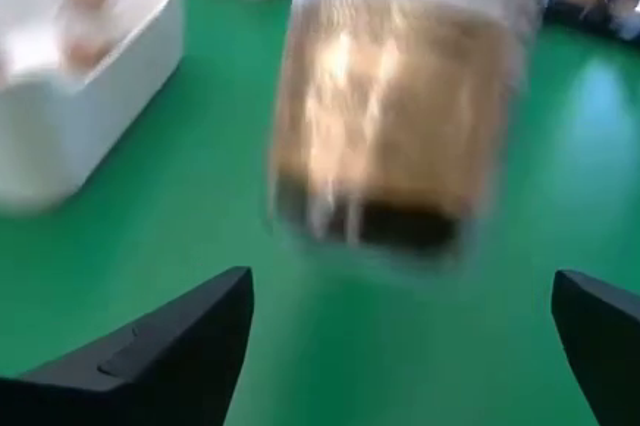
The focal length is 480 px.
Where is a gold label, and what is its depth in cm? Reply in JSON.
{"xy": [391, 115], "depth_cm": 9.5}
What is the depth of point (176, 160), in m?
0.295
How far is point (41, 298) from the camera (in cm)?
22.0
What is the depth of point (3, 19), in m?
0.343
